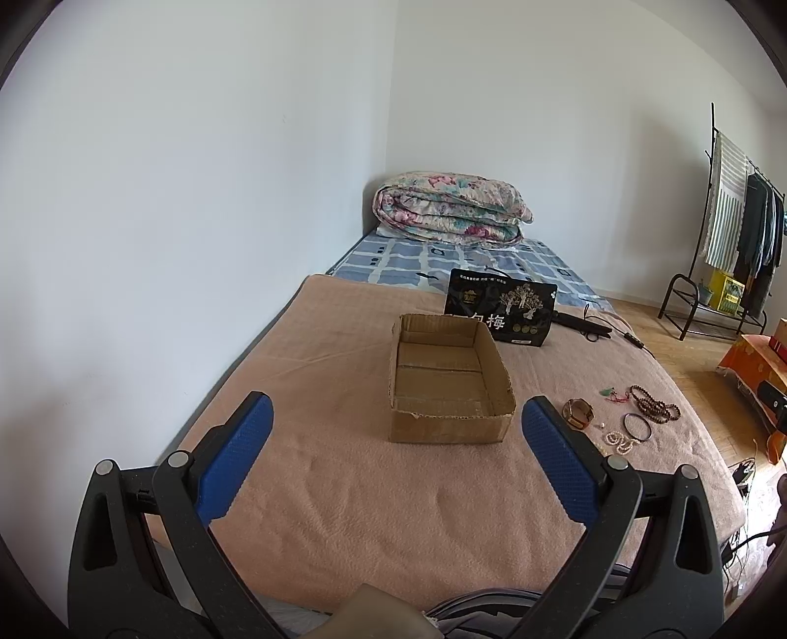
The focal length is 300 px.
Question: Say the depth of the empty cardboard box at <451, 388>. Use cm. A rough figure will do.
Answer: Approx. 49 centimeters.

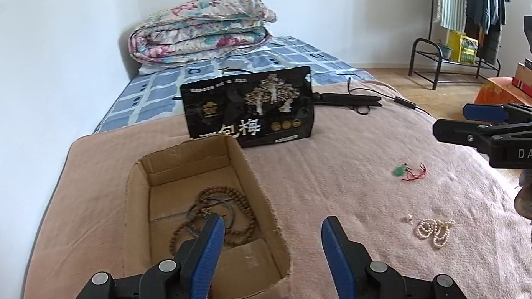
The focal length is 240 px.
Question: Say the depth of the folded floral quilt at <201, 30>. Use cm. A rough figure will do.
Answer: Approx. 99 centimeters.

